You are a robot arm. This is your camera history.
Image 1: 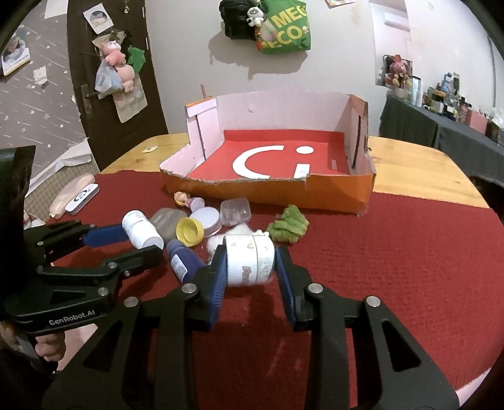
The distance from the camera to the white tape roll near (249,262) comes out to 10.9 centimeters.
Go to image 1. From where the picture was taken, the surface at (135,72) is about 105.3 centimeters away.
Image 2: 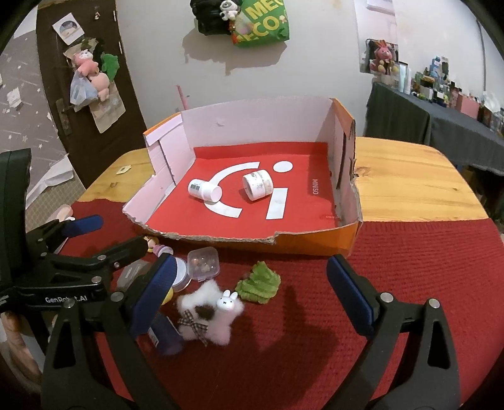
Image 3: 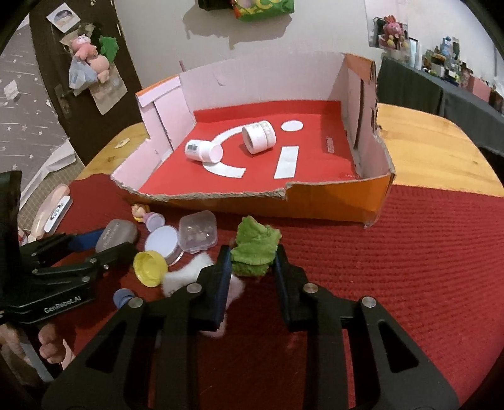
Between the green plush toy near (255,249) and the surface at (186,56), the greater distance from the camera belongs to the surface at (186,56).
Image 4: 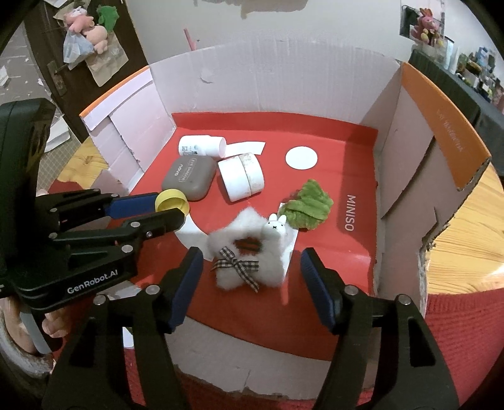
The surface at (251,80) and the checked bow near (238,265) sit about 17.3 centimeters from each other.
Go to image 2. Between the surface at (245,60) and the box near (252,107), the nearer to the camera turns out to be the box near (252,107).
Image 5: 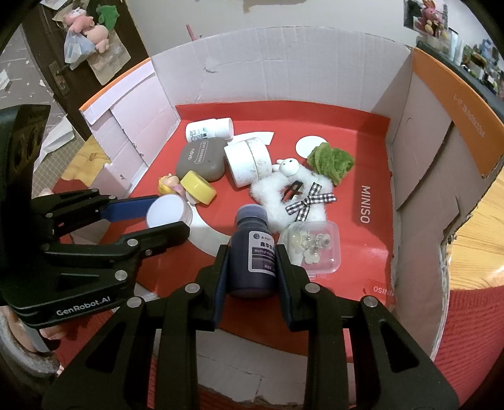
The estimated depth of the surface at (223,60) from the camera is 16.0 centimeters.
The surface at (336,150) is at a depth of 13.5 centimeters.
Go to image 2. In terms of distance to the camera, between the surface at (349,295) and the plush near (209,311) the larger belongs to the plush near (209,311).
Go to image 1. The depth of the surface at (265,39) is 86.4 centimeters.
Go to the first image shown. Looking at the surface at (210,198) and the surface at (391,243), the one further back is the surface at (210,198).
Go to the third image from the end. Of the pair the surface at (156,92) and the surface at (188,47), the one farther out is the surface at (188,47).
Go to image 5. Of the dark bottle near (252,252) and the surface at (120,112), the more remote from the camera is the surface at (120,112).
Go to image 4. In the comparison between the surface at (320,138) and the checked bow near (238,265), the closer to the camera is the checked bow near (238,265).
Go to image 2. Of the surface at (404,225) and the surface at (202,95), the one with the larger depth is the surface at (202,95).
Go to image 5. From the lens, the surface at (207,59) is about 16.2 centimeters away.
